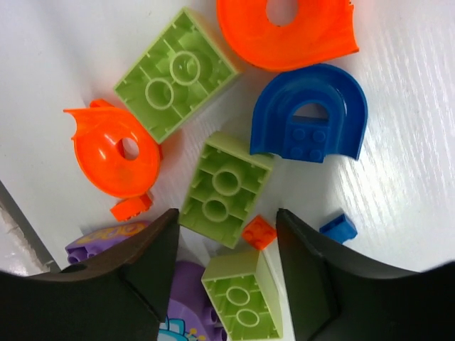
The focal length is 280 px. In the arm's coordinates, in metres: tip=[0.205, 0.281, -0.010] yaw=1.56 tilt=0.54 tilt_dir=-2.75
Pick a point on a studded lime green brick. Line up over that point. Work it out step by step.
Studded lime green brick: pixel (188, 64)
Going straight down, the gripper lands at: (227, 214)
Offset right in the image ~ -0.013 m
Offset up in the image ~ 0.075 m
Image right, in the arm's axes = (cos(yaw), sin(yaw)) = (cos(1.56), sin(1.56)) = (0.011, 1.000)
Image up, in the arm's axes = (-sin(yaw), cos(yaw)) = (-1.000, 0.011)
Move = offset right * image right + offset up * image up = -0.013 * (0.011, 1.000) + 0.075 * (-1.000, 0.011) = (-0.075, -0.012) m
New position = tip + move = (0.205, 0.281) + (-0.075, -0.012) = (0.130, 0.269) m
Length of the move = sqrt((-0.075)**2 + (-0.012)**2) = 0.076 m
Lined up before the move (within 0.02 m)? 0.076 >= 0.02, so no
